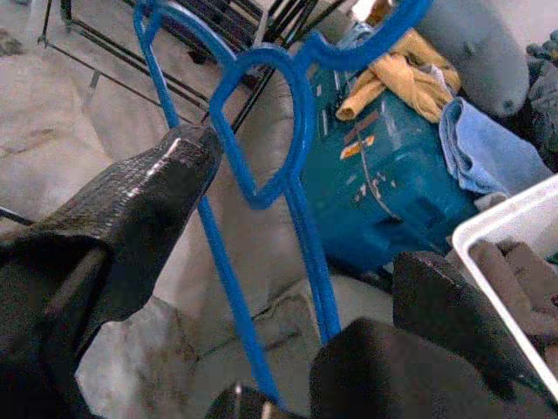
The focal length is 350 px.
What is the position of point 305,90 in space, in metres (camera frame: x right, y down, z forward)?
(0.010, -0.040, 0.124)

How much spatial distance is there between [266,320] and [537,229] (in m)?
0.406

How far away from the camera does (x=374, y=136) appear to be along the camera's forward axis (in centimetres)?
55.4

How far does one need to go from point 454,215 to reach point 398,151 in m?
0.122

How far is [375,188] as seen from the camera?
518mm

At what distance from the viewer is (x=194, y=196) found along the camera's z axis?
0.075 m

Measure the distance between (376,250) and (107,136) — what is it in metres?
0.919

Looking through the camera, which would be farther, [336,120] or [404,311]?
[336,120]

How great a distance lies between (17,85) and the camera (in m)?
1.110

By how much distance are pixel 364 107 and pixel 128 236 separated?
1.981 ft

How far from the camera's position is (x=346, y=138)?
2.010 ft

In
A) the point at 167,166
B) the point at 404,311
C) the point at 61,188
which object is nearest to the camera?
the point at 167,166

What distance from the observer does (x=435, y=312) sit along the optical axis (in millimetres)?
81

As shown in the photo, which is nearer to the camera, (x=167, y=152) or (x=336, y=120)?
(x=167, y=152)

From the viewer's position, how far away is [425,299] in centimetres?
8.5

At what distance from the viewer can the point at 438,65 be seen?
595mm

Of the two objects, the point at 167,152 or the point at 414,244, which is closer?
the point at 167,152

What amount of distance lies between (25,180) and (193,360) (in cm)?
61.7

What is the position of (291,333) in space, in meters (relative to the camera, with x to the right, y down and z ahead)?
(0.019, 0.186, 0.512)

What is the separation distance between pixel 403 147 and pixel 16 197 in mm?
879

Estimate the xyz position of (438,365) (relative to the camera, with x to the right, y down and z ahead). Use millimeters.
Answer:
(22, 22, 49)

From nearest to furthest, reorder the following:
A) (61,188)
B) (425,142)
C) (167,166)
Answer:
1. (167,166)
2. (425,142)
3. (61,188)

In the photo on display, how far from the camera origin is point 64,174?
94.8cm
